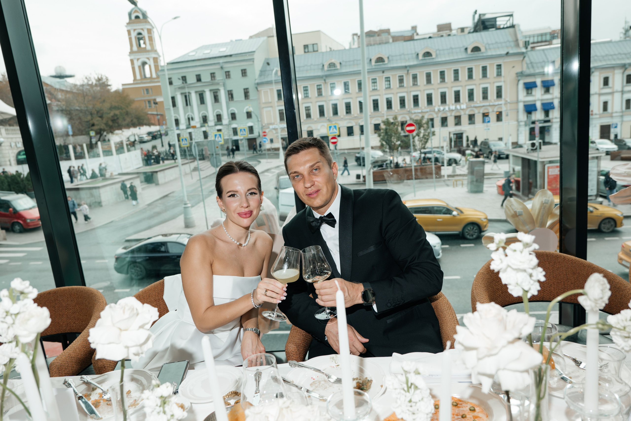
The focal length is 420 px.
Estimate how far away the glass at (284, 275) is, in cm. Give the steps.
Endpoints: (290, 246), (274, 320)
Actual span ≈ 22.4 cm
Span in pixels = √((290 − 274)² + (320 − 246)²) = 76 px
Distance from the camera = focal length × actual span ÷ span in pixels = 420 × 22.4 ÷ 76 = 123.8 cm
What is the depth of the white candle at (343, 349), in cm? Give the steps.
Endpoints: (338, 283), (348, 419)
Actual span ≈ 28.8 cm
Span in pixels = √((348 − 338)² + (419 − 283)²) = 136 px
Distance from the camera = focal length × actual span ÷ span in pixels = 420 × 28.8 ÷ 136 = 88.9 cm
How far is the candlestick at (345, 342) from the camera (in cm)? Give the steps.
Endpoints: (337, 281), (348, 420)
Actual span ≈ 29.5 cm
Span in pixels = √((348 − 337)² + (420 − 281)²) = 139 px
Distance from the camera = focal length × actual span ÷ span in pixels = 420 × 29.5 ÷ 139 = 89.1 cm
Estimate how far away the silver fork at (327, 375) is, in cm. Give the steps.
Endpoints: (288, 361), (341, 382)
Actual span ≈ 14.7 cm
Span in pixels = √((341 − 288)² + (382 − 361)²) = 57 px
Distance from the camera = focal length × actual span ÷ span in pixels = 420 × 14.7 ÷ 57 = 108.3 cm
